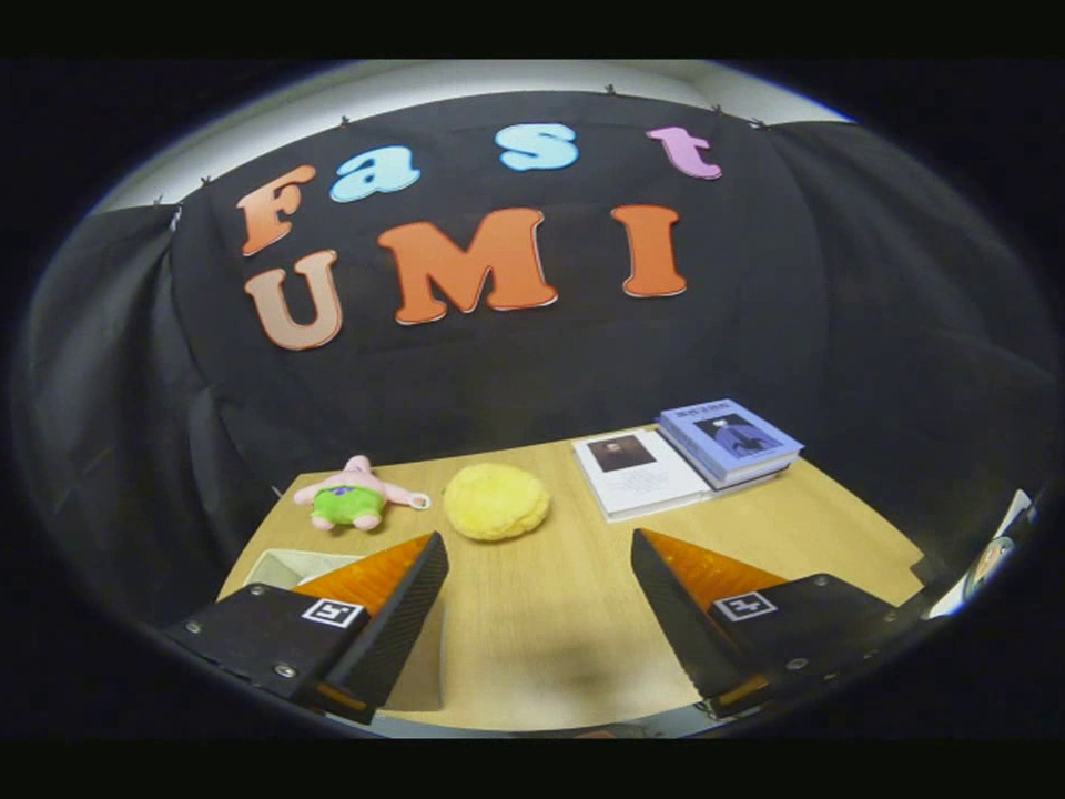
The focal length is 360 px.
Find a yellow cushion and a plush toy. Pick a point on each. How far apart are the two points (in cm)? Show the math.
Yellow cushion: pixel (495, 495), depth: about 50.4 cm
Plush toy: pixel (352, 495), depth: about 54.4 cm
Difference in the image plane: about 25.4 cm
Depth difference = 54.4 - 50.4 = 4.0 cm
Straight-line distance = sqrt(difference in the image plane^2 + depth difference^2) = sqrt(25.4^2 + 4.0^2) = 25.7 cm
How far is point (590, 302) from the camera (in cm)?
78.4
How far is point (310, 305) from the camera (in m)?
0.718
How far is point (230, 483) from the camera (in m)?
0.804
